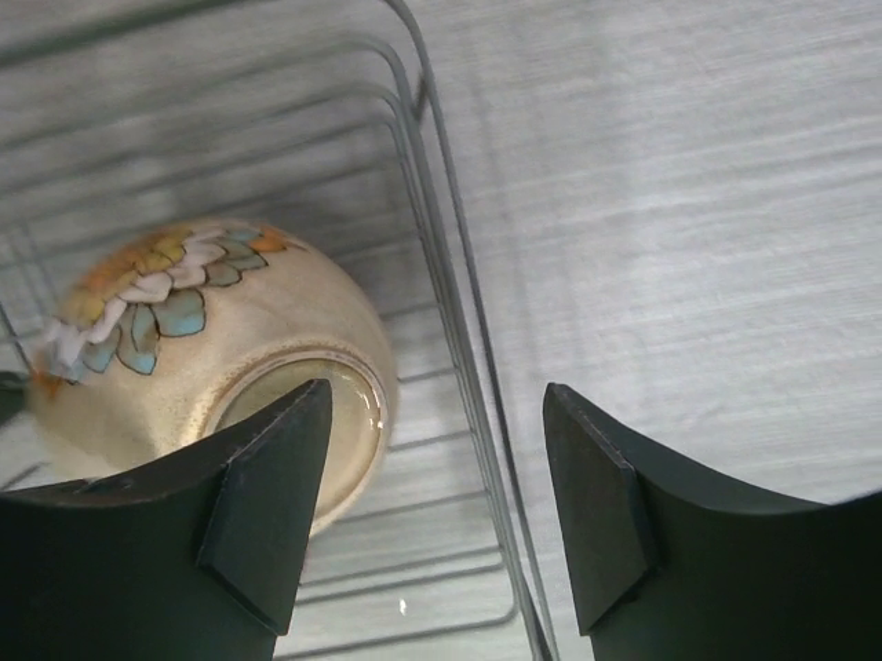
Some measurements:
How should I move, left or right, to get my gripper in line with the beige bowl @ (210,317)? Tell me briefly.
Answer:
My answer: left.
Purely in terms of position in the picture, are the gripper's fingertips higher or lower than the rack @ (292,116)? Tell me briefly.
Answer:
In the picture, the gripper's fingertips appear lower than the rack @ (292,116).
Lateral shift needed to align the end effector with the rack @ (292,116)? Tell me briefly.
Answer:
Probably 62 millimetres to the left.
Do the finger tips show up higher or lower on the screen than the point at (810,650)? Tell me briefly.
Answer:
In the picture, the finger tips appear higher than the point at (810,650).
